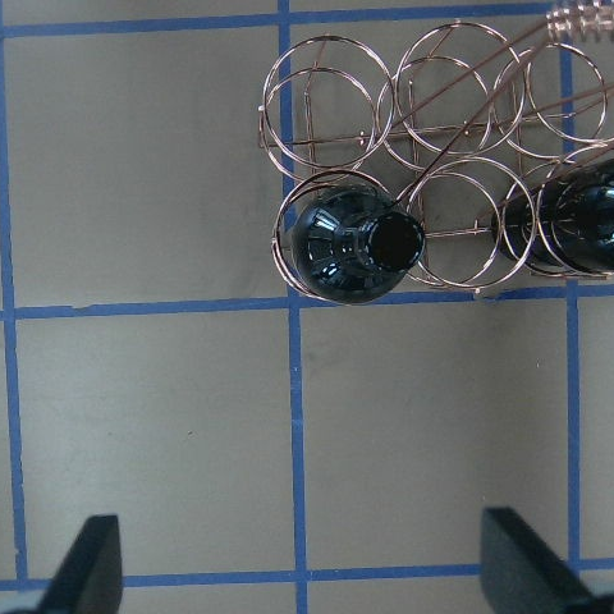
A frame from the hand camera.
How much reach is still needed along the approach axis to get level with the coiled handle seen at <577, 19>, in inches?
Close to 1.5 in.

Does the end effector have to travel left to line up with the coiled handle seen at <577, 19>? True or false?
false

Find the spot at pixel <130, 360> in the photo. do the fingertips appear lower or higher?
In the photo, the fingertips appear lower than the spot at pixel <130, 360>.

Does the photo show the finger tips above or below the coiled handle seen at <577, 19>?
The finger tips appear below the coiled handle seen at <577, 19> in the photo.

